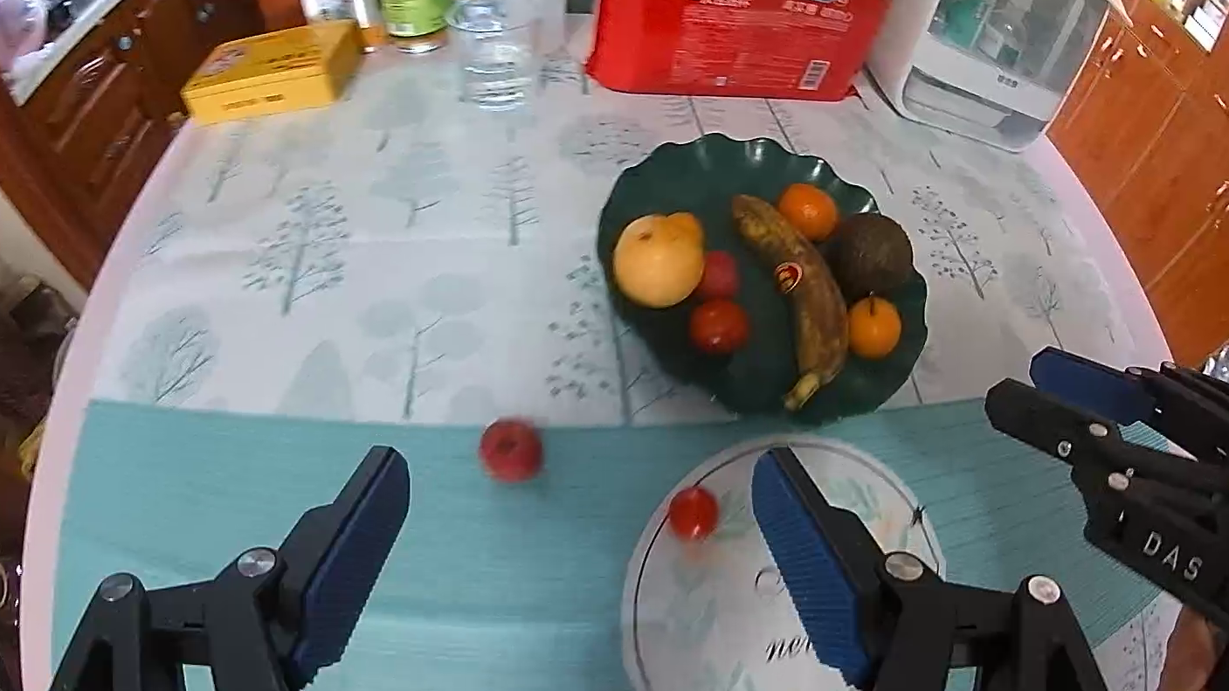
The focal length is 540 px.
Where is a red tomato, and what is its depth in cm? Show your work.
Pixel: (720, 328)
Edges: (719, 299), (719, 354)
Apparent size = 354 − 299 = 55 px
Real size ≈ 3.3 cm
Depth = focal length × real size ÷ apparent size = 540 × 3.3 ÷ 55 = 32.4 cm
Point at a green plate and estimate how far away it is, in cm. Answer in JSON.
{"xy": [696, 178], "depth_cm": 39.3}
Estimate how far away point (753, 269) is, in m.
0.356
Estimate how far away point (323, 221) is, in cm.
37.7
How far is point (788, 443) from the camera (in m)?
0.297
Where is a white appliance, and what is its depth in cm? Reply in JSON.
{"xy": [987, 36], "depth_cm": 39.0}
